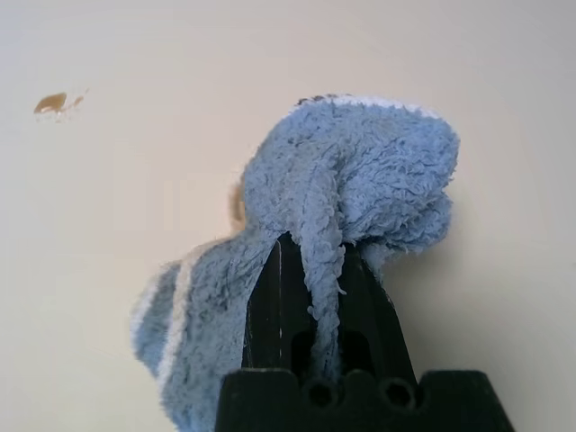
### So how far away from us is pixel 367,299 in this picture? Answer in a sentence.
As far as I can tell, pixel 367,299 is 88 millimetres from the camera.

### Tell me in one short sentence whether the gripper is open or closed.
The gripper is closed on the cloth.

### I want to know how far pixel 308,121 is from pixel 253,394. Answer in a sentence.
Between pixel 308,121 and pixel 253,394, the distance is 87 millimetres.

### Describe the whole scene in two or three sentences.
A black gripper reaches in from the bottom of the view and holds a fuzzy blue cloth with pale stripes. Behind the cloth is a plain, pale surface. A small brown spill or stain is on the surface toward the upper left.

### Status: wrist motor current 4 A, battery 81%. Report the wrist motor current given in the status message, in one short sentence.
The wrist motor current is 4 A.

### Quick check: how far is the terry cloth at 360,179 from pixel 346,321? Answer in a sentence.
The distance separating the terry cloth at 360,179 and pixel 346,321 is roughly 48 millimetres.

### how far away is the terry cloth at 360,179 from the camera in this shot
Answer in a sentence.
The depth of the terry cloth at 360,179 is 114 millimetres.

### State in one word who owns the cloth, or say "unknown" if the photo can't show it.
Unknown

